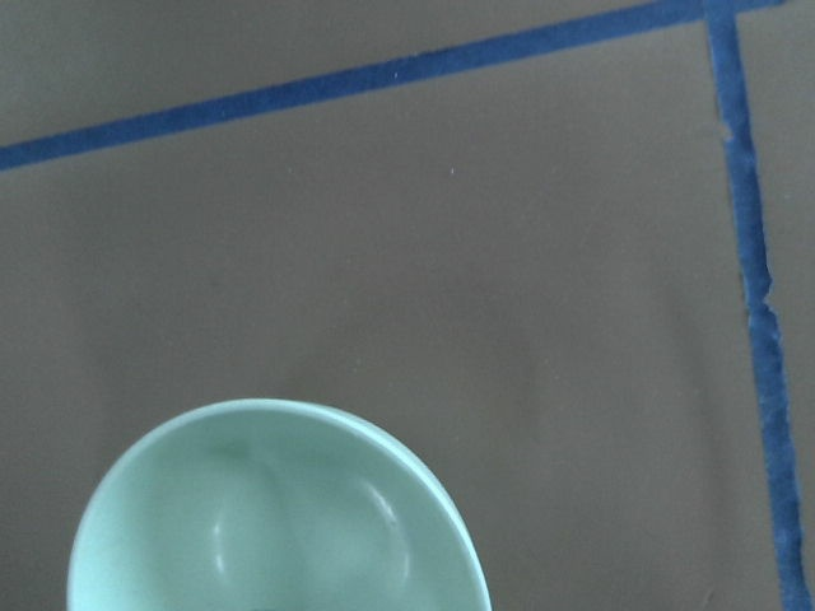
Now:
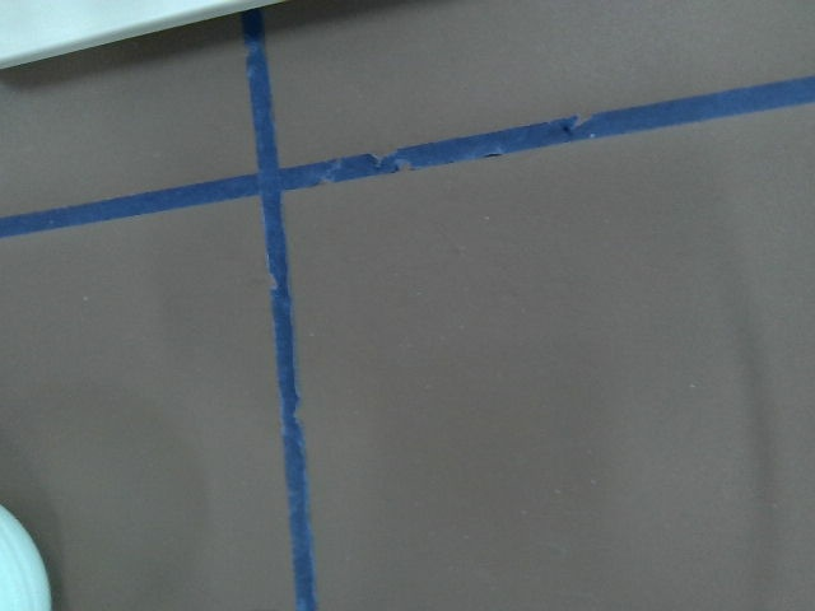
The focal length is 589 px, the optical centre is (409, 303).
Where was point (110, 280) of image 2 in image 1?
[486, 146]
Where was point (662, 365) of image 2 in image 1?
out of view
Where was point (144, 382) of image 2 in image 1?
[543, 274]
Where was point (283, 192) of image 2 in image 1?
[737, 15]
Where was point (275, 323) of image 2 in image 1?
[734, 185]
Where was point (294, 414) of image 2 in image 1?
[766, 299]
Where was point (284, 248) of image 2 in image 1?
[743, 88]
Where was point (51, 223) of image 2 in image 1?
[394, 78]
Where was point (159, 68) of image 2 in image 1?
out of view
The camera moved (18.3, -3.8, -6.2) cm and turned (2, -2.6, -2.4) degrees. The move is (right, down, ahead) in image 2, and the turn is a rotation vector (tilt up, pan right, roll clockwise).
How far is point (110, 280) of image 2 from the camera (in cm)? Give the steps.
Match in image 1: (486, 146)
Lens distortion: small
Without the rotation = (486, 146) rotated by (-2, 2.6, 2.4) degrees = (519, 171)
Disparity in x = 519 - 110 = 409 px
Pixels from centre = 519 - 409 = 110 px
Depth = (focal length * move right - pixels from centre * move ahead) / disparity = (589 * 18.3 - 110 * (-6.2)) / 409 = (10778.7 - (-682)) / 409 = 11460.7 / 409 = 28.0 cm
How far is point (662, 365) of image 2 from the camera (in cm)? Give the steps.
Match in image 1: out of view, so can't triangulate
Depth: about 22.9 cm
